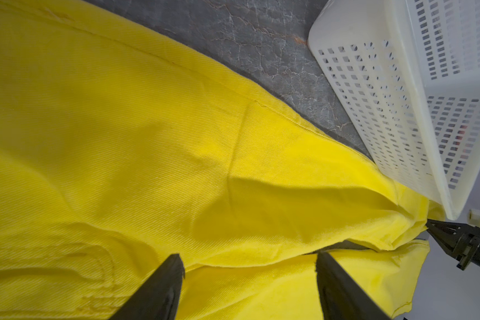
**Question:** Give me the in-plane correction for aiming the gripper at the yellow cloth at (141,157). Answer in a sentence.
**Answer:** The end effector points straight at the yellow cloth at (141,157) after shifting 7.6 centimetres left and 2.6 centimetres up.

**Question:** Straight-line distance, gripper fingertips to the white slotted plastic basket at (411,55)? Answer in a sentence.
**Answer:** The separation between the fingertips and the white slotted plastic basket measures 16.4 centimetres.

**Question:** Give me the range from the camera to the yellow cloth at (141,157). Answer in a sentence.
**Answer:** The yellow cloth at (141,157) is at a depth of 13.9 centimetres.

